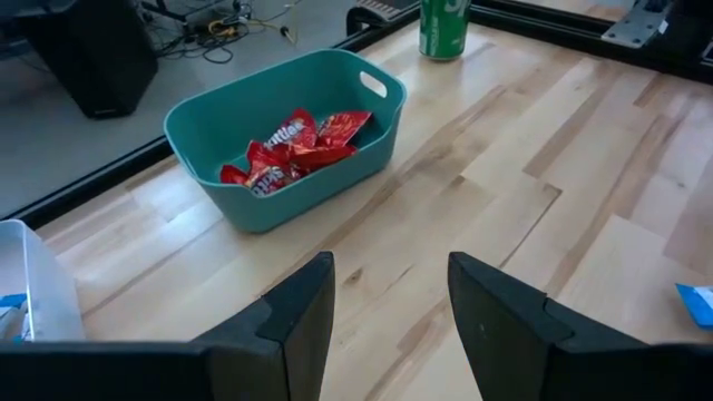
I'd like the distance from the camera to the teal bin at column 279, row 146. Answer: Maybe 36.3 cm.
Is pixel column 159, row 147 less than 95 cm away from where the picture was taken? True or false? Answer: true
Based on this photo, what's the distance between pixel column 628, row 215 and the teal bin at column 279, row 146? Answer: That's roughly 32.9 cm.
